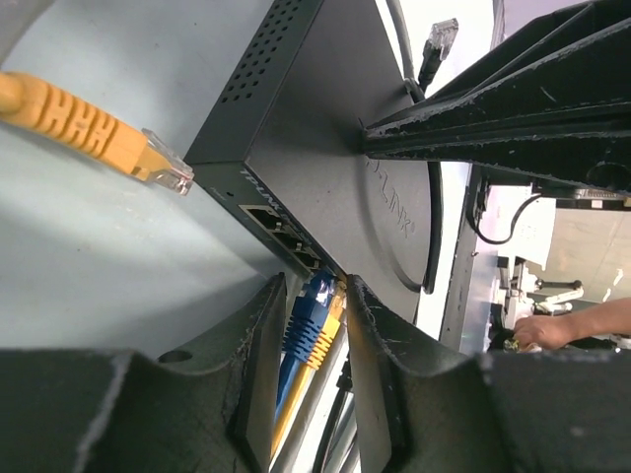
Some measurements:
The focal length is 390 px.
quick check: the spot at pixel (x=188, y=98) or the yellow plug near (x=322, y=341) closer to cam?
When the spot at pixel (x=188, y=98) and the yellow plug near (x=322, y=341) are compared by distance to the camera, the closer is the spot at pixel (x=188, y=98).
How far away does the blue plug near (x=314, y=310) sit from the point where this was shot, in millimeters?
Looking through the camera, the blue plug near (x=314, y=310) is about 149mm away.
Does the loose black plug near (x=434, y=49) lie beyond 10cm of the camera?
yep
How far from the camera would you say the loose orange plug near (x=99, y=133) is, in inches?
The loose orange plug near (x=99, y=133) has a depth from the camera of 2.9in.
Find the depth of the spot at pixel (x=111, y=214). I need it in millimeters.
From the lens, the spot at pixel (x=111, y=214) is about 95mm away.
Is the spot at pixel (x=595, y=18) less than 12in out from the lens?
yep
